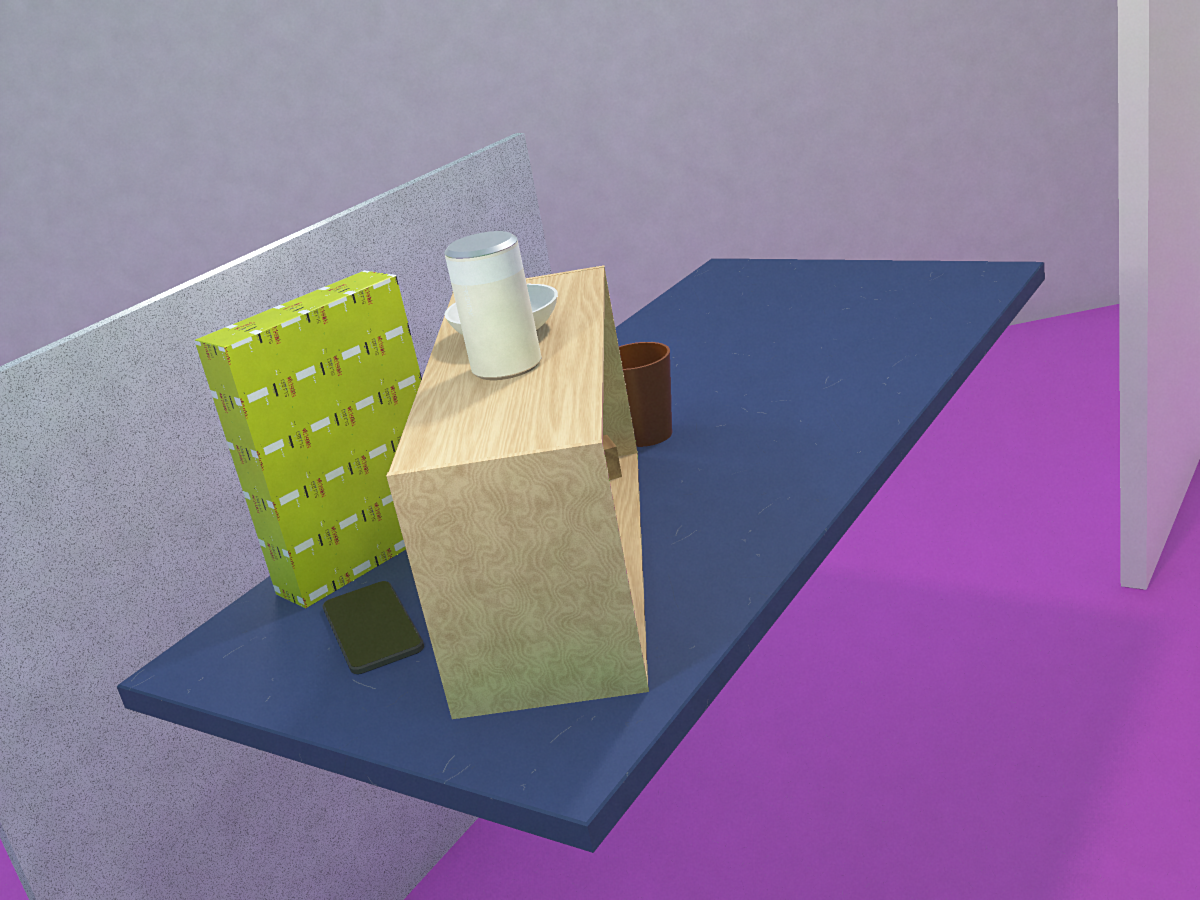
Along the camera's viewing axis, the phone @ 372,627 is 1.27 meters out.
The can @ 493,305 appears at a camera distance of 1.14 meters.
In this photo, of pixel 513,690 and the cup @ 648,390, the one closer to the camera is pixel 513,690.
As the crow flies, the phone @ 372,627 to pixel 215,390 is 0.28 meters.
